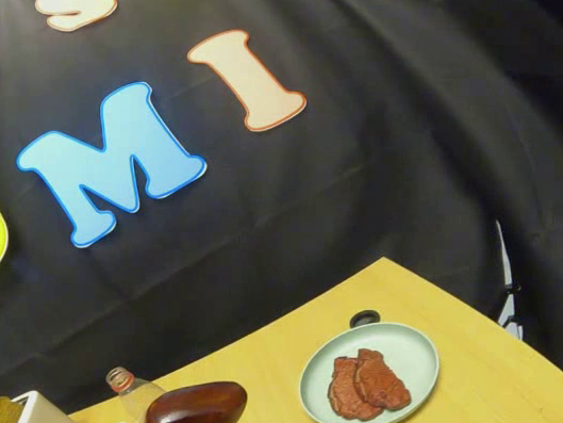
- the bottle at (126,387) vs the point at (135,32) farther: The point at (135,32)
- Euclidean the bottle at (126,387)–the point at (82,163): 53.3 cm
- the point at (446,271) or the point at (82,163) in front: The point at (82,163)
